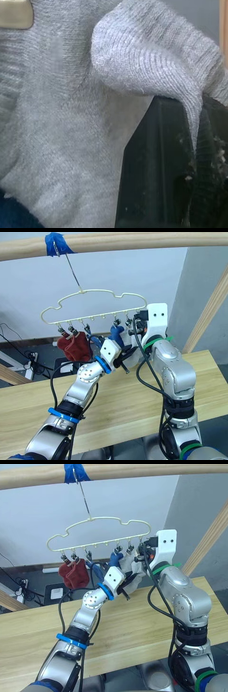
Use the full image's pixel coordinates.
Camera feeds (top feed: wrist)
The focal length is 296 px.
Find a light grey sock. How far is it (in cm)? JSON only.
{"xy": [142, 48], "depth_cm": 8.9}
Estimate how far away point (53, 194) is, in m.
0.109
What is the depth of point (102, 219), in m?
0.109
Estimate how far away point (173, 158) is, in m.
0.064
